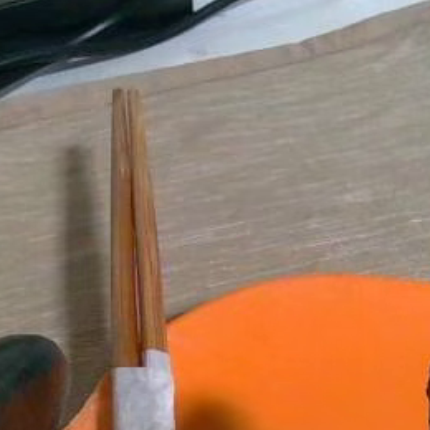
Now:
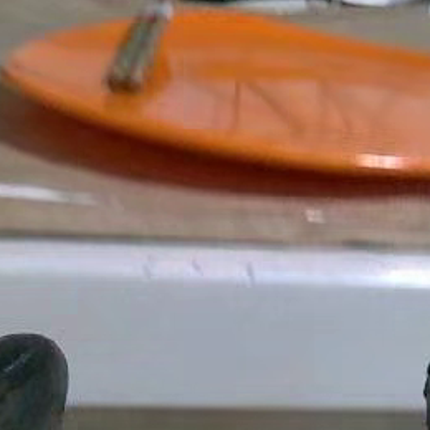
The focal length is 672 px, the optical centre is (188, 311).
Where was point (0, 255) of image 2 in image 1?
out of view
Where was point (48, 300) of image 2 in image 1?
out of view
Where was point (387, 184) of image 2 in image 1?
out of view
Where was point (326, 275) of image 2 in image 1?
out of view
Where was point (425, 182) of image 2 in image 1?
out of view
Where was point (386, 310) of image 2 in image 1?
out of view
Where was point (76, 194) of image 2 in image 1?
out of view
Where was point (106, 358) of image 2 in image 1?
out of view
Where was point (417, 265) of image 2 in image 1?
out of view
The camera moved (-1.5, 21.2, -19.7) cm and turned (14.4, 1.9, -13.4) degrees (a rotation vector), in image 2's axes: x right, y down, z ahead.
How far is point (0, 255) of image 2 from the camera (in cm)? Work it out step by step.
Match in image 1: out of view, so can't triangulate
Estimated depth ≈ 14.6 cm
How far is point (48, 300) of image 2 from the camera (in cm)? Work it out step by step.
Match in image 1: out of view, so can't triangulate
Estimated depth ≈ 14.4 cm
